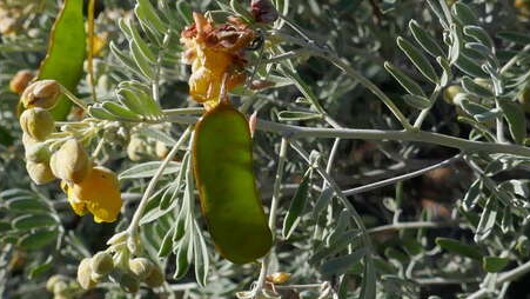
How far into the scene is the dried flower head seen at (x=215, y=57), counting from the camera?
0.332 meters
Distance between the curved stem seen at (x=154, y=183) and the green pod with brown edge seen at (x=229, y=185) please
0.030 meters
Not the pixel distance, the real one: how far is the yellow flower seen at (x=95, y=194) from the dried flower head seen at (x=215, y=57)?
0.046 meters
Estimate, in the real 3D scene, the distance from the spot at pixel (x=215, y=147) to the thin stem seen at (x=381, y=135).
0.060 meters
